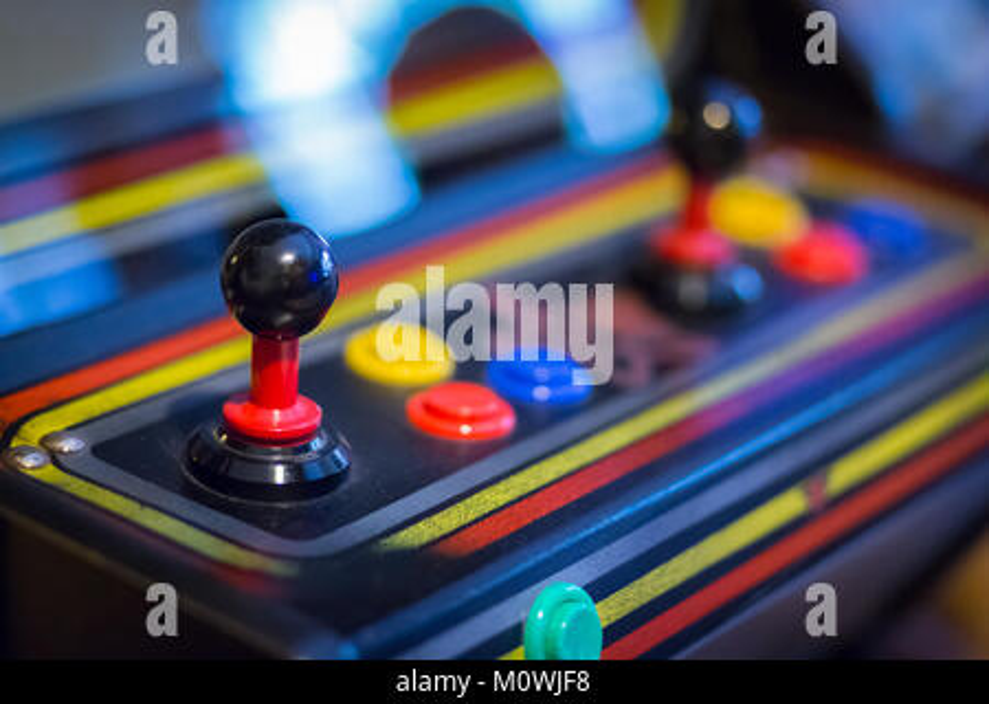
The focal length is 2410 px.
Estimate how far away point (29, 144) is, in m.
0.744
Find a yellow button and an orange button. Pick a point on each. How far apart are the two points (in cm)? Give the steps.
Yellow button: pixel (398, 355), depth ≈ 75.6 cm
Orange button: pixel (460, 412), depth ≈ 72.0 cm
Difference across the image ≈ 2.6 cm
Depth difference = 75.6 - 72.0 = 3.6 cm
Distance = √(difference across the image² + depth difference²) = √(2.6² + 3.6²) = 4.4 cm
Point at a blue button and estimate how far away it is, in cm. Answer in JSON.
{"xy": [539, 377], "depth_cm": 74.8}
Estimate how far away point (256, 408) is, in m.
0.686
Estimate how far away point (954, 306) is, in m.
0.857
